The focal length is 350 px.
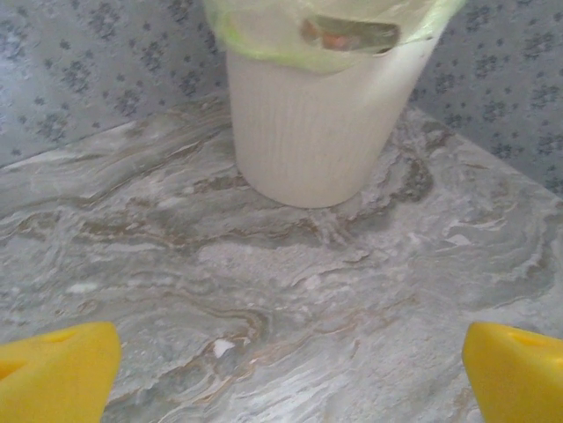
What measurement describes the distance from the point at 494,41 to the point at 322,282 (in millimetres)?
550

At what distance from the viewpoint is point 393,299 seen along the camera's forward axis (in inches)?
17.00

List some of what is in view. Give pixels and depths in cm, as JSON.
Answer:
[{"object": "bin", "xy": [308, 132], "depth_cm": 38.5}, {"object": "marble table", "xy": [264, 292], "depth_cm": 42.0}]

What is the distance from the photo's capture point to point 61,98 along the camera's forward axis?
0.492 m

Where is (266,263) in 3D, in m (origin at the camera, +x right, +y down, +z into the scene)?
(-0.025, 0.066, 0.444)

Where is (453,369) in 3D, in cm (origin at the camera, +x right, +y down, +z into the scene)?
(18.9, 17.7, 38.4)

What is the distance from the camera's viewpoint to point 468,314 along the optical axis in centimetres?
43.0

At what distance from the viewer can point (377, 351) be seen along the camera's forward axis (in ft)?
1.276

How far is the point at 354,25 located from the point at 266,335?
12.57 inches

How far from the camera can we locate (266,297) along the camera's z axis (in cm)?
41.6

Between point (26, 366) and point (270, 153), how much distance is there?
1.242 ft

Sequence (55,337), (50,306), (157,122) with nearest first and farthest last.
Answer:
(55,337), (50,306), (157,122)

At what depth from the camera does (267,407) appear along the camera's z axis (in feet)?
1.123

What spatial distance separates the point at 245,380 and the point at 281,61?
1.037 feet

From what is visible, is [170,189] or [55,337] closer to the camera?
[55,337]

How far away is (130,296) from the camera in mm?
398

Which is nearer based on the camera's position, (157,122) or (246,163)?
(246,163)

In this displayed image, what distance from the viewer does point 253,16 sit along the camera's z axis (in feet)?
0.937
